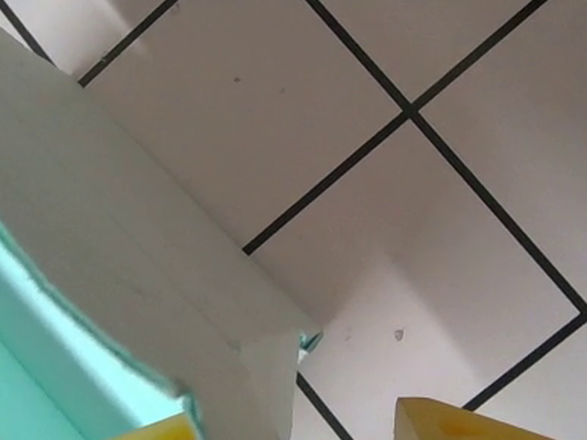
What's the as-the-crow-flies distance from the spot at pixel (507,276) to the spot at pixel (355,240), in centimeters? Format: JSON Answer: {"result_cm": 6}
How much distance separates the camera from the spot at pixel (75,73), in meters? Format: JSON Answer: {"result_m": 0.25}
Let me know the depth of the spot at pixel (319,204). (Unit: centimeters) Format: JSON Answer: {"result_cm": 23}
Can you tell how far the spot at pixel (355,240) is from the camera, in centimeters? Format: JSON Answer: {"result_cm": 23}
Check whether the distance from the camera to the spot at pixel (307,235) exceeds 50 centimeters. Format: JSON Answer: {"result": false}
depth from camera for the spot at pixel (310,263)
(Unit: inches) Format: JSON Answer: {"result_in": 9}
